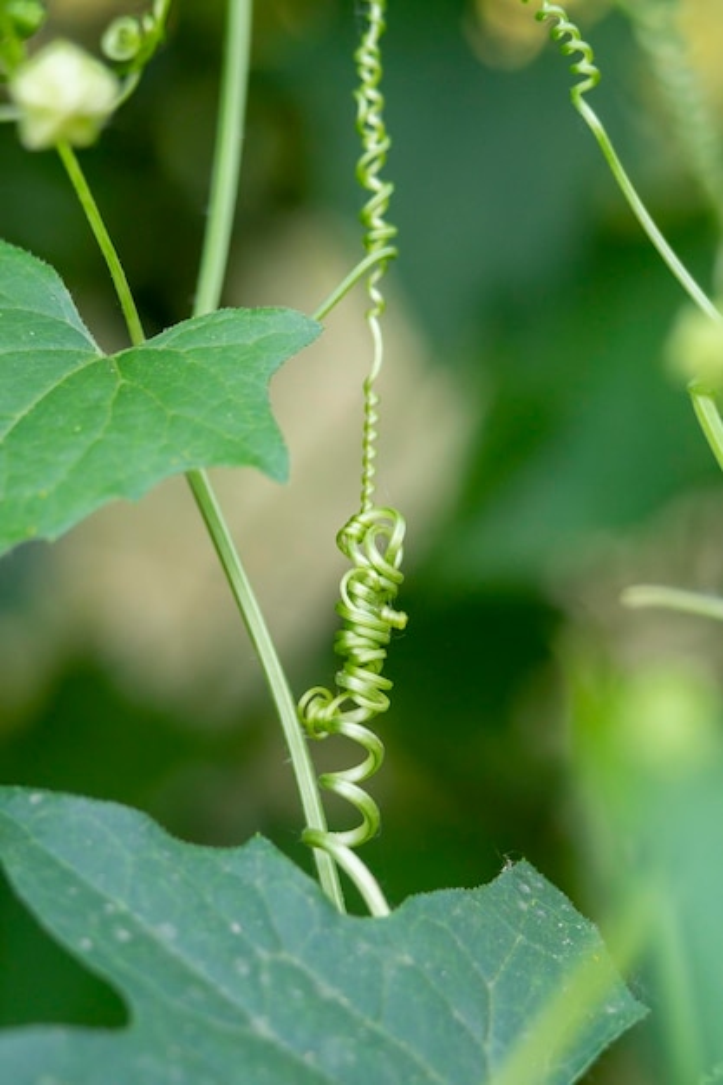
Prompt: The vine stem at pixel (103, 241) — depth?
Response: approx. 28.8cm

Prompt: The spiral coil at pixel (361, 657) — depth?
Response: approx. 29.1cm

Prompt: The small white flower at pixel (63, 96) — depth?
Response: approx. 25.8cm

